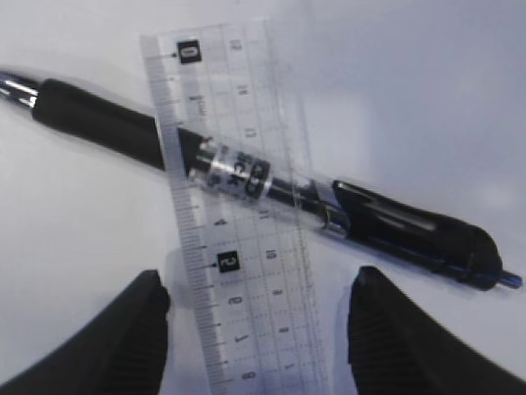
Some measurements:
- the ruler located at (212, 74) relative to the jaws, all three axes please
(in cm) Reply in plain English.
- 1.1 centimeters left, 4.7 centimeters up and 2.5 centimeters forward to reach the ruler located at (212, 74).
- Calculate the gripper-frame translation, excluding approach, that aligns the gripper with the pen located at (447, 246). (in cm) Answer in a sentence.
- Move 5.0 centimeters right and 0.5 centimeters up to align with the pen located at (447, 246).
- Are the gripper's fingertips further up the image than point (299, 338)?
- Yes.
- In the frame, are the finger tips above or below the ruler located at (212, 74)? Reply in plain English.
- In the frame, the finger tips are below the ruler located at (212, 74).
